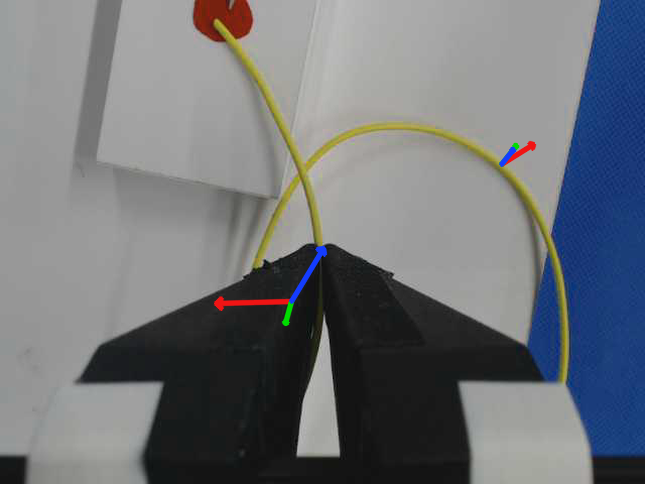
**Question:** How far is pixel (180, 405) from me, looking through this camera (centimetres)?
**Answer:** 6.7

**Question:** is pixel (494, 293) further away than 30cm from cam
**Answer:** nope

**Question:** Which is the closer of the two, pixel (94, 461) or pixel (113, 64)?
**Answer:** pixel (94, 461)

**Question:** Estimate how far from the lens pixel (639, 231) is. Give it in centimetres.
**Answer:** 21.5

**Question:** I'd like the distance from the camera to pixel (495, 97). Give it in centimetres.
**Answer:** 20.5

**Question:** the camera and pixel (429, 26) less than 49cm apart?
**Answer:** yep

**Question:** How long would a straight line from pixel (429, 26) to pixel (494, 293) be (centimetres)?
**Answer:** 8.9

